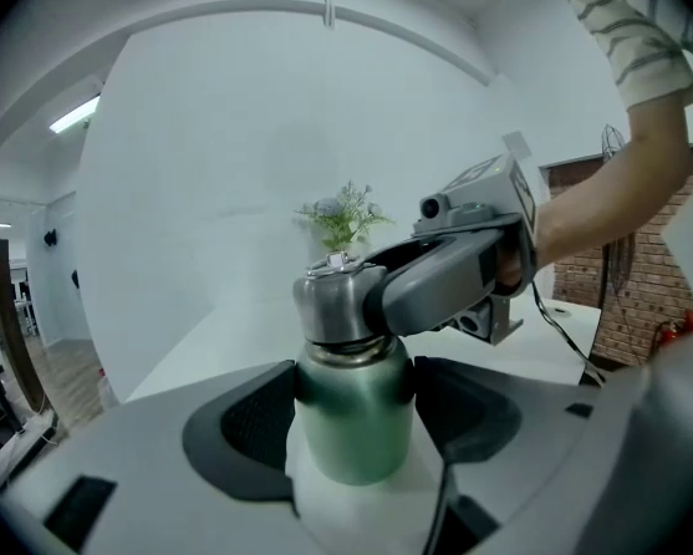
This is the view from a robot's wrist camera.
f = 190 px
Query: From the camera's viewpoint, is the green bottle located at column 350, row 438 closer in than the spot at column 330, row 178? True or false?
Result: true
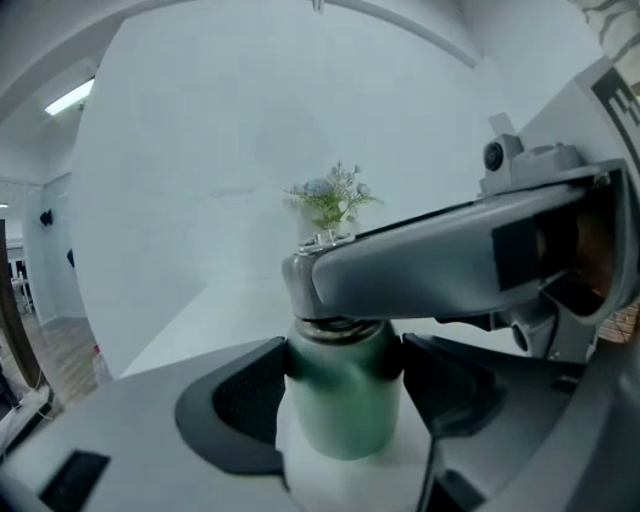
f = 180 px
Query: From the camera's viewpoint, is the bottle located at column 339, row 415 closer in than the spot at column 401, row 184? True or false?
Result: true
